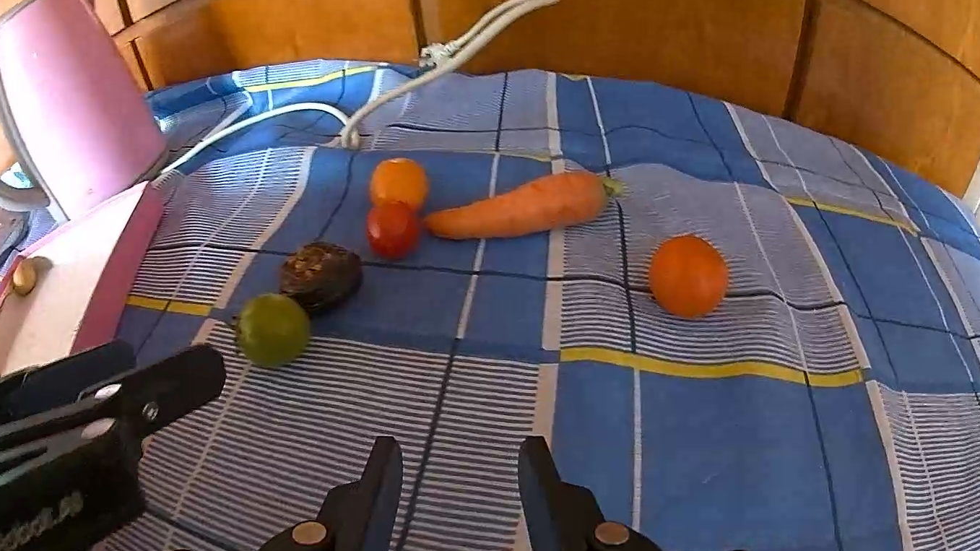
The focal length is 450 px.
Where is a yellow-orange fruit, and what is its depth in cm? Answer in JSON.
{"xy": [399, 182], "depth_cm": 23.6}
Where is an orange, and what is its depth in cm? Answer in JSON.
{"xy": [687, 276], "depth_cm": 17.5}
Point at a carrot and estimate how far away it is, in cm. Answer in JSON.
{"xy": [520, 206], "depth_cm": 22.2}
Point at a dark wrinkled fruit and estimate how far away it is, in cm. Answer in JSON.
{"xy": [321, 276], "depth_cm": 19.6}
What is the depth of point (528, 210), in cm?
22.2
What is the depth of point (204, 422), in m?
0.170
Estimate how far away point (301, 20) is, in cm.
35.4
